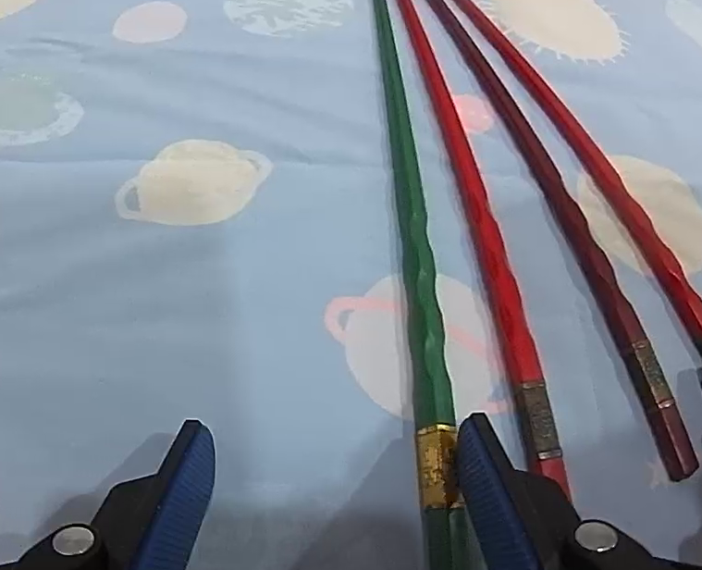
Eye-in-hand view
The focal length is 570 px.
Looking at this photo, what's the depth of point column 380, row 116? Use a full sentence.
As far as I can tell, point column 380, row 116 is 0.181 meters from the camera.
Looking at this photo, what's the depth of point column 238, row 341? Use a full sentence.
As far as I can tell, point column 238, row 341 is 0.138 meters from the camera.
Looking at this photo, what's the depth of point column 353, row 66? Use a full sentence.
As far as I can tell, point column 353, row 66 is 0.192 meters from the camera.
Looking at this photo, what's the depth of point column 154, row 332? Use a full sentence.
As far as I can tell, point column 154, row 332 is 0.137 meters from the camera.
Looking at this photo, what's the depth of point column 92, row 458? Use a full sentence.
As far as I can tell, point column 92, row 458 is 0.119 meters from the camera.
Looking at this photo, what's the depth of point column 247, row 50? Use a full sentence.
As far as I can tell, point column 247, row 50 is 0.192 meters from the camera.
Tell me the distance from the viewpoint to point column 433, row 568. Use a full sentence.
In camera coordinates, point column 433, row 568 has a depth of 0.114 meters.
